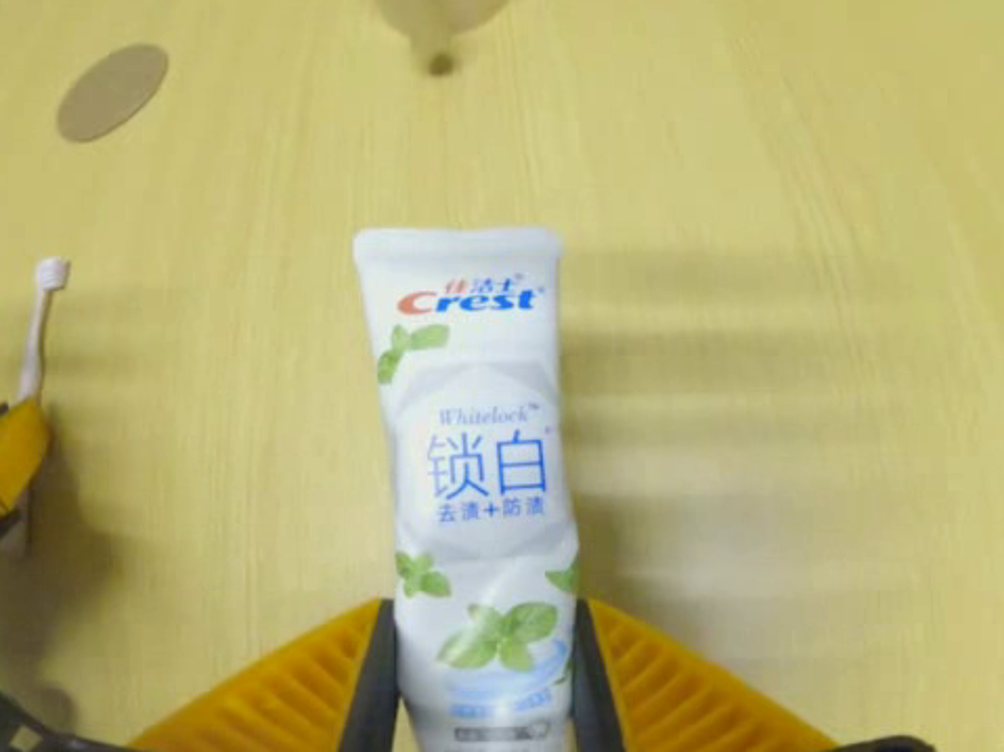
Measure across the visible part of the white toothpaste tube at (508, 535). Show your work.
Physical size ≈ 3.5 cm
Endpoints: (392, 543), (578, 531)
Apparent size = √((578 − 392)² + (543 − 531)²) = 186 px
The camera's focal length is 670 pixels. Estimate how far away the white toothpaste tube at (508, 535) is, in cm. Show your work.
Depth = focal length × physical size / apparent size = 670 × 3.5 / 186 = 12.6 cm
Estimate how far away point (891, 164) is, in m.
0.250
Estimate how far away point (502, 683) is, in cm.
10.9
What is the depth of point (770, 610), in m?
0.191
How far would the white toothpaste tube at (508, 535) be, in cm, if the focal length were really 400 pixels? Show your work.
Depth = focal length × physical size / apparent size = 400 × 3.5 / 186 = 7.5 cm
